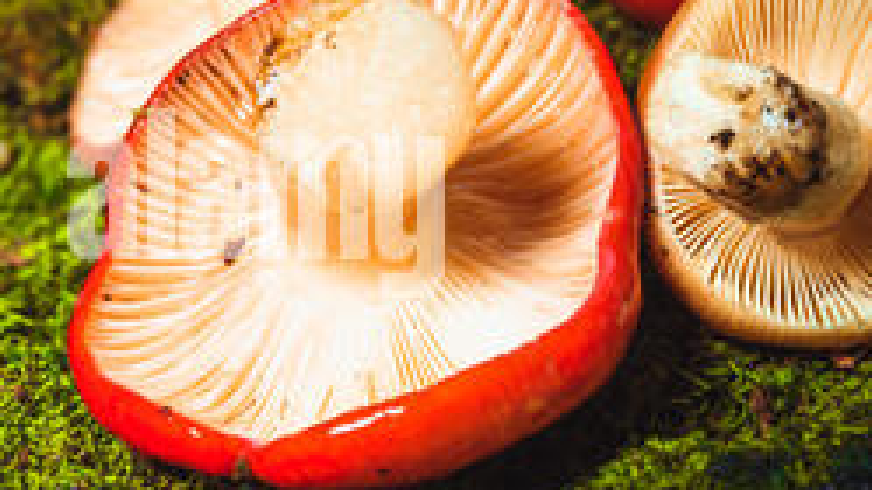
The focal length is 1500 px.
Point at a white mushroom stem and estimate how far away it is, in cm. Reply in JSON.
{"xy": [365, 120], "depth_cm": 17.6}
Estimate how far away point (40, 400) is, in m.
0.200
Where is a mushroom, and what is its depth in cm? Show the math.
Location: (365, 236)
Opposite edges: (99, 418), (611, 61)
Size in the image = √((611 - 99)² + (418 - 61)²) = 624 px
True size ≈ 7.8 cm
Distance = focal length · true size / size in the image = 1500 · 7.8 / 624 = 18.8 cm
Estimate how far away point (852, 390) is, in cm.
18.2
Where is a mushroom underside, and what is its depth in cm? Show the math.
Location: (323, 299)
Opposite edges: (92, 348), (611, 110)
Size in the image = √((611 - 92)² + (348 - 110)²) = 571 px
True size ≈ 7.4 cm
Distance = focal length · true size / size in the image = 1500 · 7.4 / 571 = 19.4 cm
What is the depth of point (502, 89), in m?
0.196
